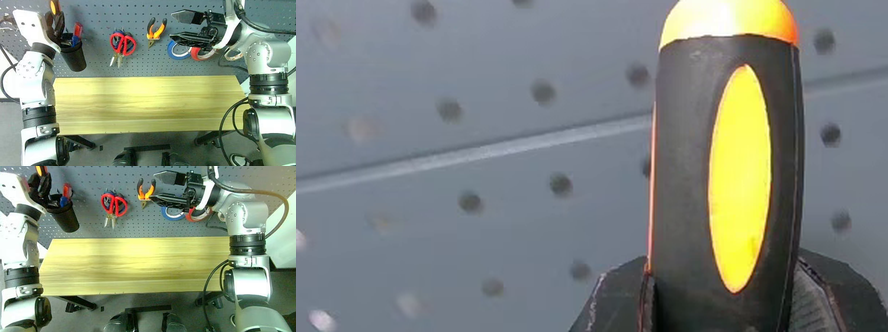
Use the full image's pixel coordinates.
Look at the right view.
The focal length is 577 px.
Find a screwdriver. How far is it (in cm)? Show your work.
Position in the image: (724, 246)
Endpoints: (651, 271), (792, 276)
Apparent size = √((792 - 651)² + (276 - 271)²) = 141 px
Actual size ≈ 2.1 cm
Depth = focal length × actual size / apparent size = 577 × 2.1 / 141 = 8.6 cm
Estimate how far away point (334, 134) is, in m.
0.157
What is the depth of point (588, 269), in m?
0.169
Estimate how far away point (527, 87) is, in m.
0.157
